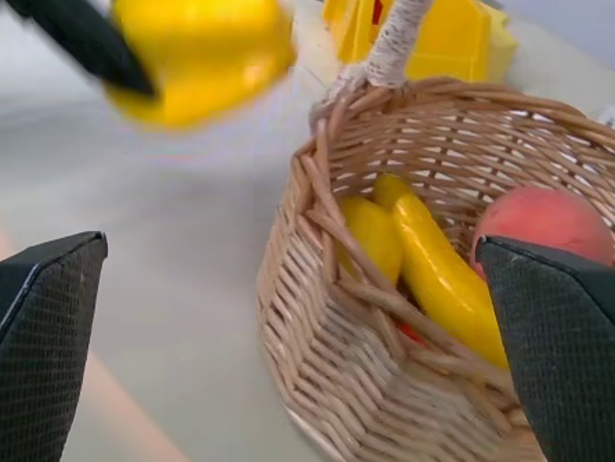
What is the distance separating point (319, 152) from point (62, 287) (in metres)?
0.160

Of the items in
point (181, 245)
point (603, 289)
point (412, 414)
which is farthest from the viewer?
point (181, 245)

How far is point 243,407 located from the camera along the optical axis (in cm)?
24.0

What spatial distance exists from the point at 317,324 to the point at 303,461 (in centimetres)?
6.8

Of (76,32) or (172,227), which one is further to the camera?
(172,227)

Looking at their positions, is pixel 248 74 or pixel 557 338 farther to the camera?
pixel 248 74

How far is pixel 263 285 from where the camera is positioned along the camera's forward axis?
267mm

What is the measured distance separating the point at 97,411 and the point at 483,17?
454mm

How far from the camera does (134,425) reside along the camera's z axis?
0.725ft

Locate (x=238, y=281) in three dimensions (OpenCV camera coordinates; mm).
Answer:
(-37, 27, 289)

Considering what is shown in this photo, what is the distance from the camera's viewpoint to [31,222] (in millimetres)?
284

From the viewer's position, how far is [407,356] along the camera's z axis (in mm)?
176

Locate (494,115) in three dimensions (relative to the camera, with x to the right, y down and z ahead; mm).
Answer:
(101, -63, 309)

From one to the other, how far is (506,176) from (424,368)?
0.612 feet

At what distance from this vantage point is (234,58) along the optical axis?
0.211m

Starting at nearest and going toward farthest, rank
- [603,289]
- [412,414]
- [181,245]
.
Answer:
[603,289] < [412,414] < [181,245]

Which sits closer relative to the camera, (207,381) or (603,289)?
(603,289)

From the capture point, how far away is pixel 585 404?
0.246ft

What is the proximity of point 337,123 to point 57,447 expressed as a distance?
19.6cm

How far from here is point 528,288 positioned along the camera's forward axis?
90 mm

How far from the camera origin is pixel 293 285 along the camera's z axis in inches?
8.70

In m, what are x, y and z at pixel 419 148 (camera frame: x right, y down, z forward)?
(0.062, -0.046, 0.314)

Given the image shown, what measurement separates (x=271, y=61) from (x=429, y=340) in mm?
123
